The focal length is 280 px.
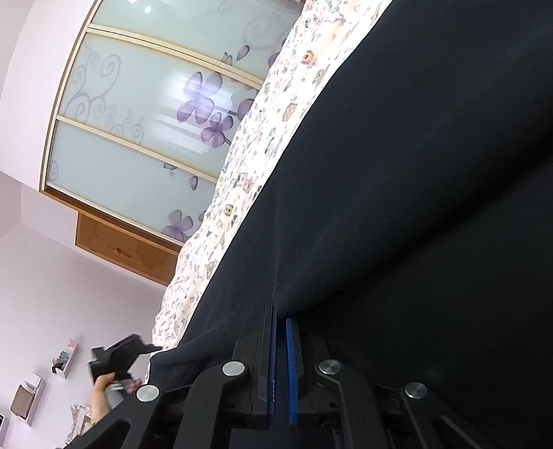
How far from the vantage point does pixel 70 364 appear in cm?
184.0

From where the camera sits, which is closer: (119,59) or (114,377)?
(114,377)

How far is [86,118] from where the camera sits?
6.089 feet

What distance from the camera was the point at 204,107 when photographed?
194.2 centimetres

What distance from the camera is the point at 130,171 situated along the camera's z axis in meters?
2.134

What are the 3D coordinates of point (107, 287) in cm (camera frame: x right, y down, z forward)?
(-209.3, 73.6, 290.5)

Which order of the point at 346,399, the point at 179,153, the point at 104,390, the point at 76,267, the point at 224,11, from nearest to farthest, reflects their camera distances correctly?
the point at 346,399 → the point at 104,390 → the point at 224,11 → the point at 179,153 → the point at 76,267

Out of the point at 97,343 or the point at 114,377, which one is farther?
the point at 97,343

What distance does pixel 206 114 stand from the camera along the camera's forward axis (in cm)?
196.8

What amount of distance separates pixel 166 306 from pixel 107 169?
1708mm

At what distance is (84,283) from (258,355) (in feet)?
11.747

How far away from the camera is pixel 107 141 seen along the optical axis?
1981 millimetres

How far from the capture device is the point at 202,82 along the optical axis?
1.848 m

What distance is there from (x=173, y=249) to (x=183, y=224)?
27.0cm

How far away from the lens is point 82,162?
80.37 inches

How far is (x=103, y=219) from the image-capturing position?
7.444 ft

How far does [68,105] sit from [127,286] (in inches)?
90.00

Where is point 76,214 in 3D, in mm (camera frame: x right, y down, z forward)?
(-2459, -166, 2769)

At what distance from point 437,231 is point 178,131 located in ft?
7.327

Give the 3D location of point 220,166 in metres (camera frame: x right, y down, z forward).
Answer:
(-0.448, -0.476, 2.178)

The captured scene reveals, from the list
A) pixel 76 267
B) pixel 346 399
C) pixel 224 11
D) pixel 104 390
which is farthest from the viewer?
pixel 76 267

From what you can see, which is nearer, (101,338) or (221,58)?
(221,58)

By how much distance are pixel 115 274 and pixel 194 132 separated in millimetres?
2277
